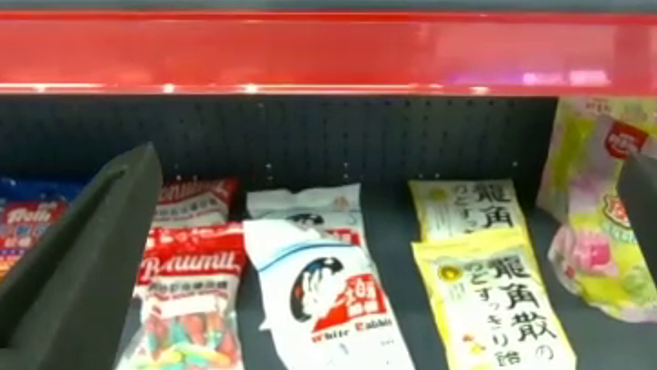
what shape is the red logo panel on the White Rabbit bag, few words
Roughly four-sided

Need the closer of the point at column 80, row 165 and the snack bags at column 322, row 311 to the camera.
the snack bags at column 322, row 311

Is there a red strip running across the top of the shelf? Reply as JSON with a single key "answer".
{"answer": "yes"}

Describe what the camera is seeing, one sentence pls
Bags of candy in various colours sit in rows on a dark shelf under a red strip, with dark gripper fingers at the left and right edges.

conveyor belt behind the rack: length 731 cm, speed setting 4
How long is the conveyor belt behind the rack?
The conveyor belt behind the rack is 731 cm long.

